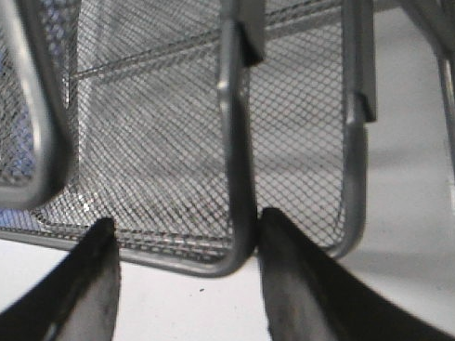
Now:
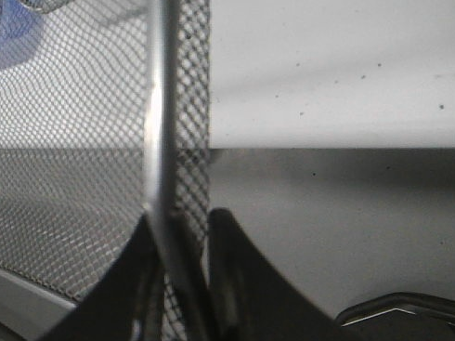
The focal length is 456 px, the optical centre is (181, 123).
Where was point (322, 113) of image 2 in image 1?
out of view
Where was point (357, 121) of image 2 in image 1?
out of view
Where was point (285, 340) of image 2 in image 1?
on the gripper
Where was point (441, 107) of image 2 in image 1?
out of view
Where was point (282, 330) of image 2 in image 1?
on the gripper
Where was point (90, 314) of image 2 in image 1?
on the gripper
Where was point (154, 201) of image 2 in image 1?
moved
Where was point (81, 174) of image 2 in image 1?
out of view
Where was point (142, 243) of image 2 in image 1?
on the gripper
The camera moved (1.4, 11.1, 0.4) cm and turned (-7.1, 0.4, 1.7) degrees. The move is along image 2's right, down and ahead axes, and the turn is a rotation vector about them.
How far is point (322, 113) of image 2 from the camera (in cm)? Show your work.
In image 1: out of view, so can't triangulate
Depth by eye ≈ 20.4 cm
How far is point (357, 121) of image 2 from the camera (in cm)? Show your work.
In image 1: out of view, so can't triangulate
Depth by eye ≈ 19.3 cm
